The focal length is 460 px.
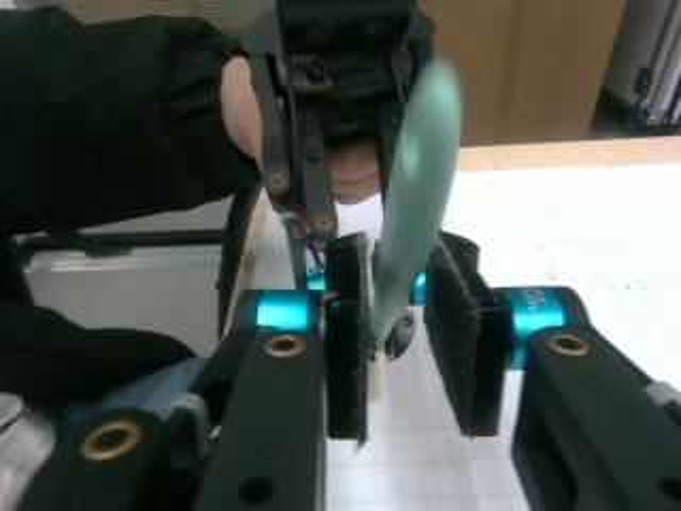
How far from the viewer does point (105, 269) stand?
1482 millimetres

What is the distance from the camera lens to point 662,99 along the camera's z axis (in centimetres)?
178.5

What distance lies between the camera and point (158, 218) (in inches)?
65.63

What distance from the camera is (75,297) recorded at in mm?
1391

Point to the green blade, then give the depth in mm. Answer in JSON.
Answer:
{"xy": [418, 182], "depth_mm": 81}

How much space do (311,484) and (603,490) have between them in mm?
30

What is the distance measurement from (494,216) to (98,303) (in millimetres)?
1273

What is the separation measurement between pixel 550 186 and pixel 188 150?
361mm

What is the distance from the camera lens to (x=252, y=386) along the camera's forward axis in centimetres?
6.1

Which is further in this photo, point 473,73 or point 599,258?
point 473,73

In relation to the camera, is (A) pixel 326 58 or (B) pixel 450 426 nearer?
(A) pixel 326 58

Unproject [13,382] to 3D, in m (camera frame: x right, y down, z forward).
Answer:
(-0.214, 0.083, 0.304)

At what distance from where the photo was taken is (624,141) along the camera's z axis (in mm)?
588

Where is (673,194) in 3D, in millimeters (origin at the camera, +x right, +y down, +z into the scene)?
(330, -60, 447)

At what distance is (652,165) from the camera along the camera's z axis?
1.624 feet

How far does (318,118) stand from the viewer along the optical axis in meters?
0.182

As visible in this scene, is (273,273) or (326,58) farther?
(273,273)

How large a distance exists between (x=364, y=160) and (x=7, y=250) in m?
0.371
